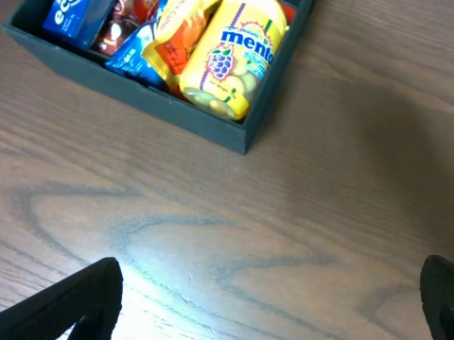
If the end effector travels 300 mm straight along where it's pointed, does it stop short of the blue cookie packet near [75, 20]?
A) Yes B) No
B)
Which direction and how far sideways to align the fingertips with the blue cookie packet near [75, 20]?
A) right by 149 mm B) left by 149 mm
B)
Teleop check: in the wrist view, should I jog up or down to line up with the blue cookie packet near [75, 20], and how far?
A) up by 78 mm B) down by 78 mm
A)
